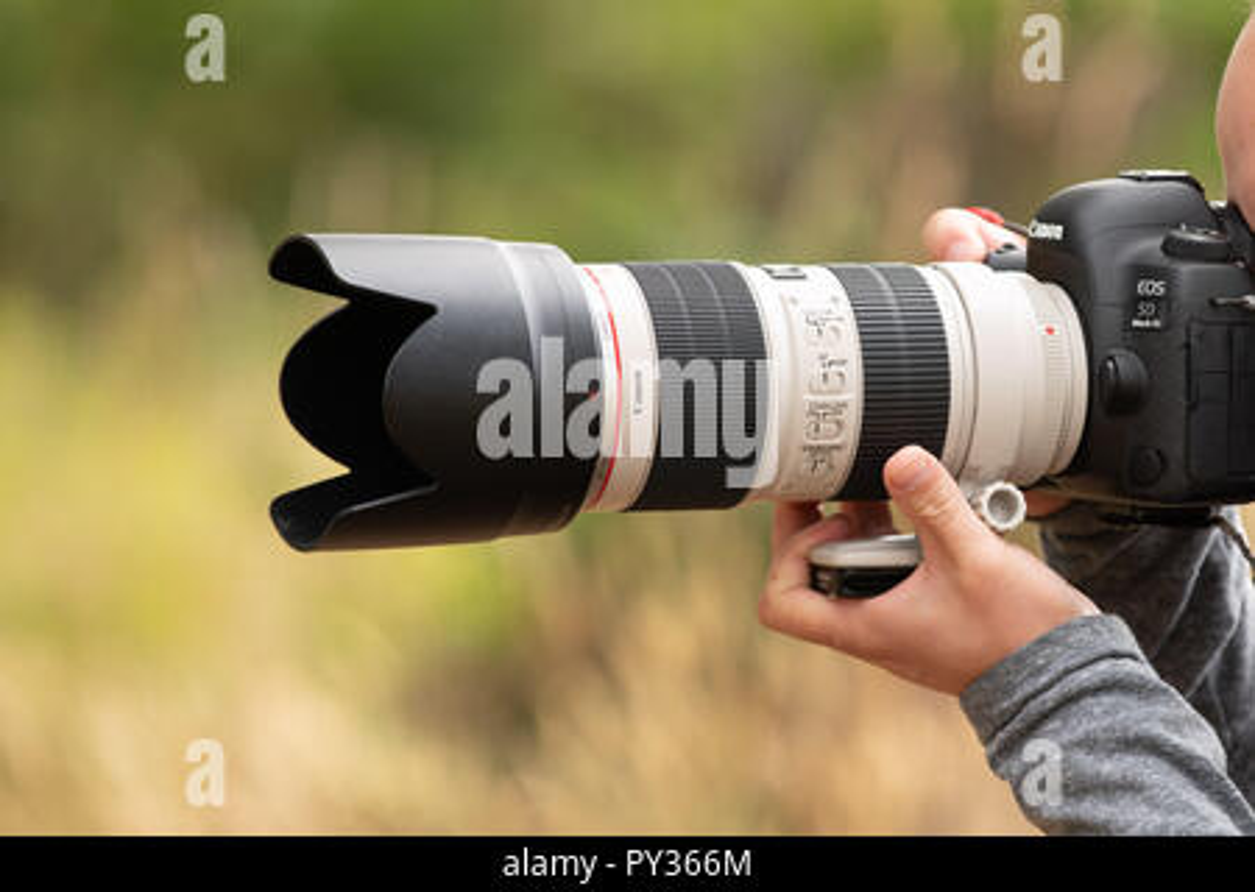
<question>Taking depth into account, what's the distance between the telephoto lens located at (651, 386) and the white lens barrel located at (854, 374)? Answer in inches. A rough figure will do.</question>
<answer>approximately 3 inches</answer>
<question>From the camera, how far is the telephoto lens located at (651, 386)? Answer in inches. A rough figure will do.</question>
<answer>approximately 33 inches</answer>
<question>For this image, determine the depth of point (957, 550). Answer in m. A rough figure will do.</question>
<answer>approximately 0.83 metres</answer>
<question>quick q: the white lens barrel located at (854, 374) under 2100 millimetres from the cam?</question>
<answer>yes</answer>
